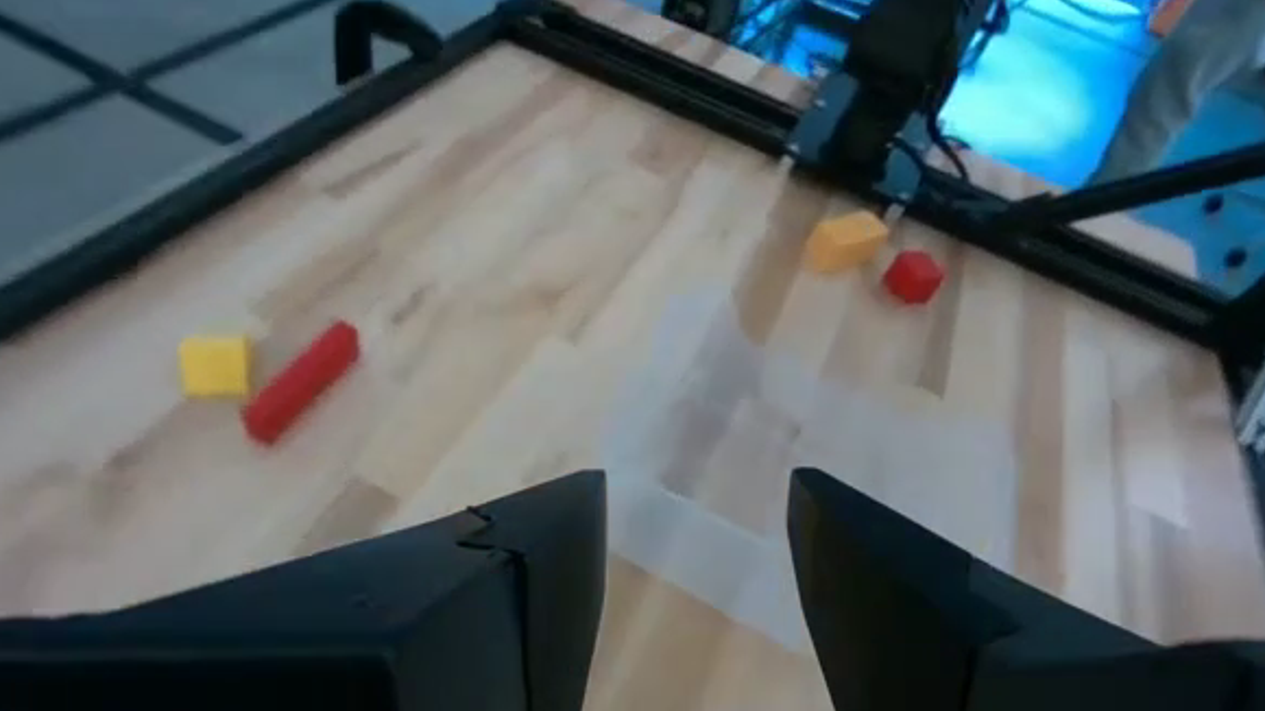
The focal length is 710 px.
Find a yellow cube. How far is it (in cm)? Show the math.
Pixel: (217, 358)
Endpoints: (214, 336), (214, 395)
Size in the image = 395 − 336 = 59 px
Actual size ≈ 3.1 cm
Depth = focal length × actual size ÷ size in the image = 710 × 3.1 ÷ 59 = 37.3 cm
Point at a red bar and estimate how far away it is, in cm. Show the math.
Pixel: (328, 358)
Endpoints: (249, 434), (354, 329)
Size in the image = √((354 − 249)² + (434 − 329)²) = 148 px
Actual size ≈ 7.8 cm
Depth = focal length × actual size ÷ size in the image = 710 × 7.8 ÷ 148 = 37.4 cm
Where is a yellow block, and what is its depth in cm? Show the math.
Pixel: (847, 238)
Endpoints: (807, 252), (887, 230)
Size in the image = √((887 − 807)² + (252 − 230)²) = 83 px
Actual size ≈ 6.9 cm
Depth = focal length × actual size ÷ size in the image = 710 × 6.9 ÷ 83 = 59.0 cm
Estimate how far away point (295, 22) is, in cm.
224.8
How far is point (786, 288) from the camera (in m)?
0.541
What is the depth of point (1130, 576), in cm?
43.5
